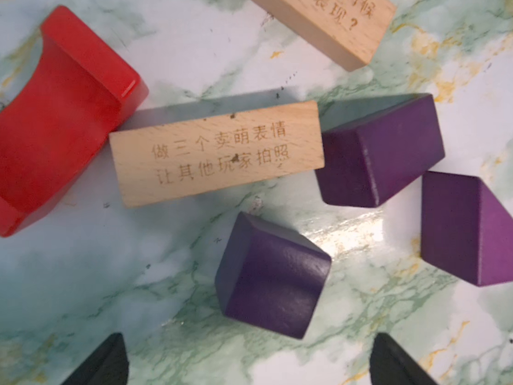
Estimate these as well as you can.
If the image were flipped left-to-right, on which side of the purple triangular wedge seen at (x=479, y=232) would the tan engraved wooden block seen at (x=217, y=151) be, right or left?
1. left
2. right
2

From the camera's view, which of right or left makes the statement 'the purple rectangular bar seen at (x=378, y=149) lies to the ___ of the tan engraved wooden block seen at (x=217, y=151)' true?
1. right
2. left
1

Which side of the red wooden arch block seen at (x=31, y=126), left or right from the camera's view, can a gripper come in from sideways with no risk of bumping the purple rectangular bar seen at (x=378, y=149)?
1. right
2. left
2

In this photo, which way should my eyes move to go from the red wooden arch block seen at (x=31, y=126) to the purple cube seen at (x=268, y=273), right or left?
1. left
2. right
2

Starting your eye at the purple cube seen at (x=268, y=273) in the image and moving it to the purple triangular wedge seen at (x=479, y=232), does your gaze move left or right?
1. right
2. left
1

